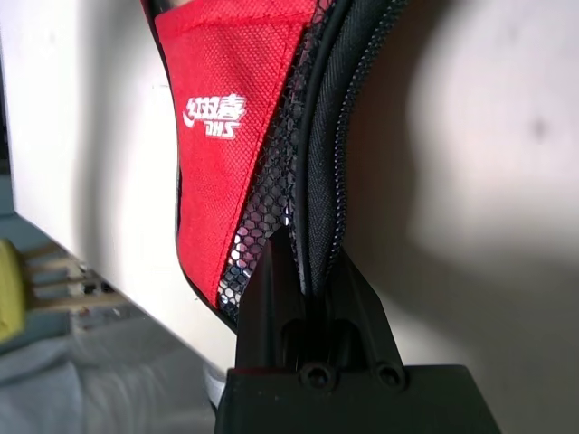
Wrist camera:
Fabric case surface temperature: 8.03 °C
- Is pixel column 340, row 194 or is the white logo seen at column 214, row 114 the farther one from the camera? Use a full sentence.
- It would be the white logo seen at column 214, row 114.
- Let me know the depth of pixel column 422, row 358. No need to be exact. Tell me briefly.
- It's 14 cm away.
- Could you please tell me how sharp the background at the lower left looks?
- It is blurry.
- For this image, determine the depth of pixel column 444, row 383. No need to be exact. Tell me briefly.
- It's about 6 cm away.
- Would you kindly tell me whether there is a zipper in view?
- Yes, there is.
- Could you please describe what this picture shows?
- A black gripper is closed on the edge of a red and black zippered case with white lettering, above a pale surface.
- Please compute the straight-line distance between pixel column 231, row 163 and the white logo seen at column 214, row 114. No need to be exact. Tell me briefly.
- Looks like 2 cm.
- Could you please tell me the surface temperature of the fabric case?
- 8.03 °C
